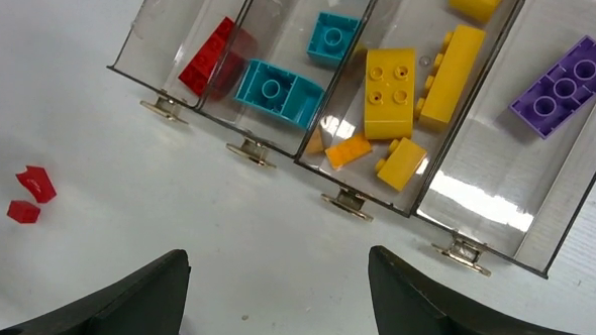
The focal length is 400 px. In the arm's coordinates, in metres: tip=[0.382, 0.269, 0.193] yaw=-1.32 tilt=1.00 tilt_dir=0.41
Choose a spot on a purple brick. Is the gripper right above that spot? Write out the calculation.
Purple brick: at (585, 70)
Where the gripper would land: (339, 251)
Error right in the image ≈ 0.164 m
Error up in the image ≈ 0.114 m
Image right, in the arm's axes = (cos(yaw), sin(yaw)) = (cos(-1.32), sin(-1.32)) = (0.248, -0.969)
Image up, in the arm's axes = (-sin(yaw), cos(yaw)) = (0.969, 0.248)
Move = error right × image right + error up × image up = 0.164 × (0.248, -0.969) + 0.114 × (0.969, 0.248) = (0.151, -0.131) m
Goal = tip + move = (0.382, 0.269) + (0.151, -0.131) = (0.533, 0.138) m
Length of the move = √(0.151² + (-0.131)²) = 0.200 m
Lined up (within 0.02 m)? 0.200 ≥ 0.02, so no
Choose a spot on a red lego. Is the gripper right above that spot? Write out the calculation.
Red lego: at (21, 211)
Where the gripper would land: (339, 251)
Error right in the image ≈ -0.292 m
Error up in the image ≈ 0.040 m
Image right, in the arm's axes = (cos(yaw), sin(yaw)) = (cos(-1.32), sin(-1.32)) = (0.248, -0.969)
Image up, in the arm's axes = (-sin(yaw), cos(yaw)) = (0.969, 0.248)
Move = error right × image right + error up × image up = -0.292 × (0.248, -0.969) + 0.040 × (0.969, 0.248) = (-0.034, 0.293) m
Goal = tip + move = (0.382, 0.269) + (-0.034, 0.293) = (0.348, 0.562) m
Length of the move = √((-0.034)² + 0.293²) = 0.295 m
Lined up (within 0.02 m)? 0.295 ≥ 0.02, so no
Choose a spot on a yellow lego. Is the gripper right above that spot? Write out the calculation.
Yellow lego: at (462, 45)
Where the gripper would land: (339, 251)
Error right in the image ≈ 0.090 m
Error up in the image ≈ 0.132 m
Image right, in the arm's axes = (cos(yaw), sin(yaw)) = (cos(-1.32), sin(-1.32)) = (0.248, -0.969)
Image up, in the arm's axes = (-sin(yaw), cos(yaw)) = (0.969, 0.248)
Move = error right × image right + error up × image up = 0.090 × (0.248, -0.969) + 0.132 × (0.969, 0.248) = (0.150, -0.054) m
Goal = tip + move = (0.382, 0.269) + (0.150, -0.054) = (0.532, 0.215) m
Length of the move = √(0.150² + (-0.054)²) = 0.159 m
Lined up (within 0.02 m)? 0.159 ≥ 0.02, so no
